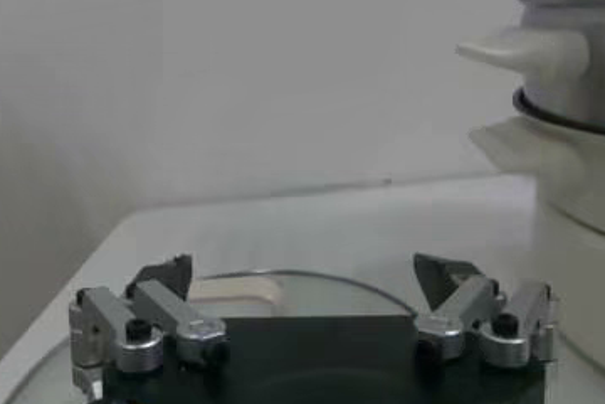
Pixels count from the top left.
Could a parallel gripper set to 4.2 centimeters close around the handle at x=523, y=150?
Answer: yes
